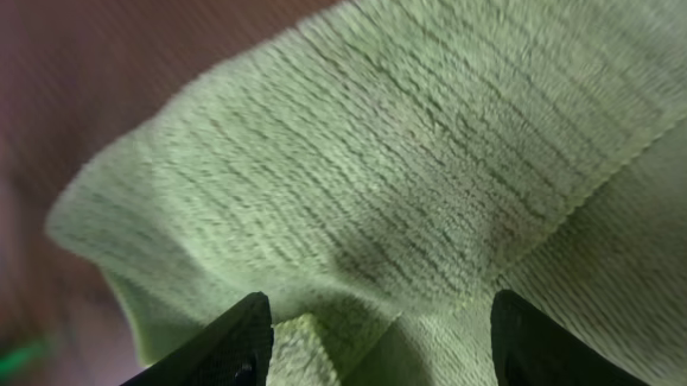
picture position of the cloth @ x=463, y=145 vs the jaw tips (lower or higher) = higher
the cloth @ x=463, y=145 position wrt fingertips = right 2.6 cm, then up 3.2 cm, then forward 3.9 cm
